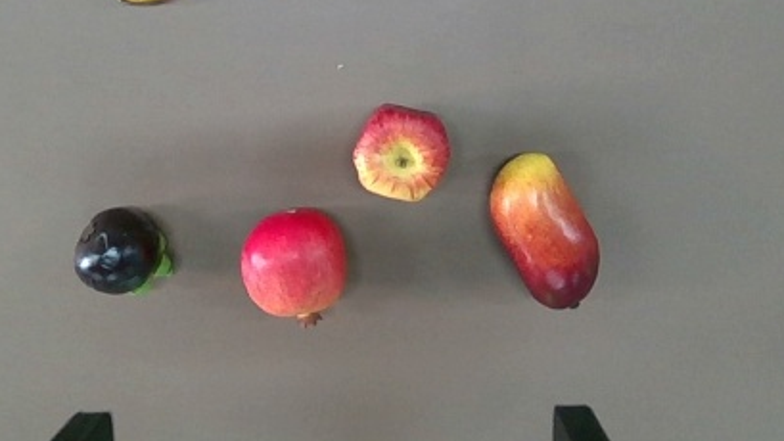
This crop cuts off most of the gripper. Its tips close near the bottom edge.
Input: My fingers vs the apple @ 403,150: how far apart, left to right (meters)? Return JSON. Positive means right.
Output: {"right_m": 0.022}
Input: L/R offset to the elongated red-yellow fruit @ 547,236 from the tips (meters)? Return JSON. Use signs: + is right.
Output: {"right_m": 0.123}
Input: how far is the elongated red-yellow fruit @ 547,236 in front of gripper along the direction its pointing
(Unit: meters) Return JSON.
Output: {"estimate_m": 0.357}
